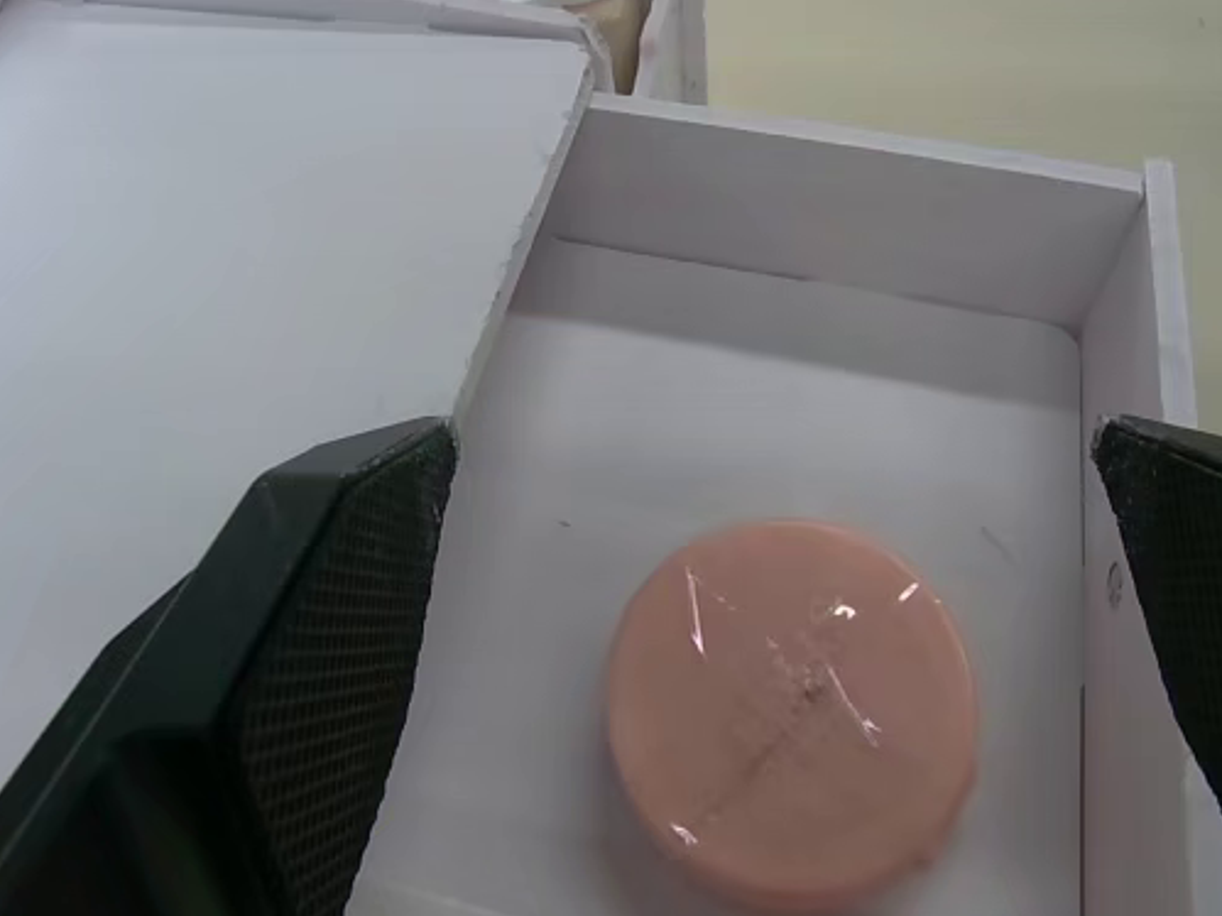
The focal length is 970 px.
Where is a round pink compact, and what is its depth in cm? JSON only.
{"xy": [789, 682], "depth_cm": 13.7}
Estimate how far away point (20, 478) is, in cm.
13.2
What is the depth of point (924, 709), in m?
0.13
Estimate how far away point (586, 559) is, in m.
0.17
